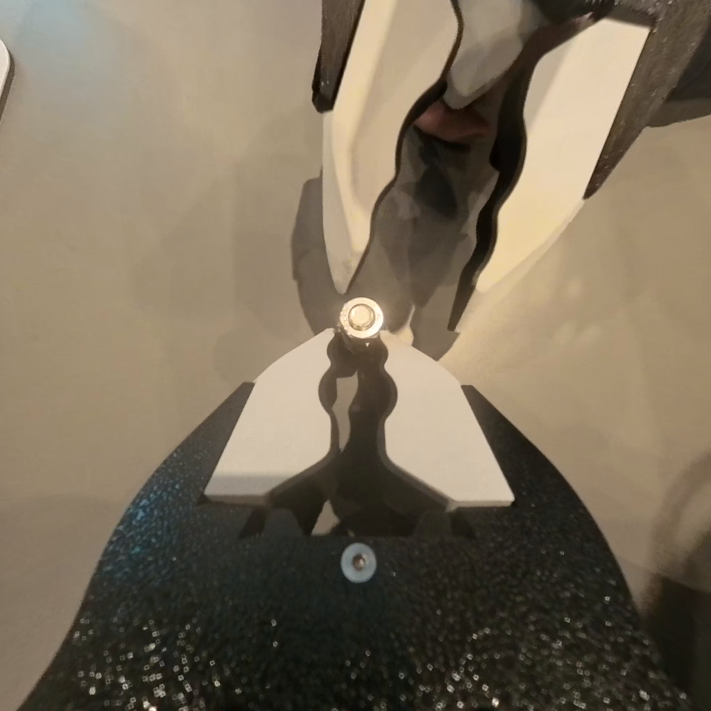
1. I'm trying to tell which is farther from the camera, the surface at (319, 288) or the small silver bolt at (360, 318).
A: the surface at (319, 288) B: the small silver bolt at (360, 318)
A: the surface at (319, 288)
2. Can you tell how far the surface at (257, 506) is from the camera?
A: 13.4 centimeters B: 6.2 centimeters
B: 6.2 centimeters
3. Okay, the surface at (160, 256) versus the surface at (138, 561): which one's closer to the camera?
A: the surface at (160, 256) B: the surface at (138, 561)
B: the surface at (138, 561)
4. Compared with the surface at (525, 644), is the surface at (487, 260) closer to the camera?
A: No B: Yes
A: No
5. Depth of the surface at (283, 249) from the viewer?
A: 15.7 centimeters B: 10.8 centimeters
A: 15.7 centimeters
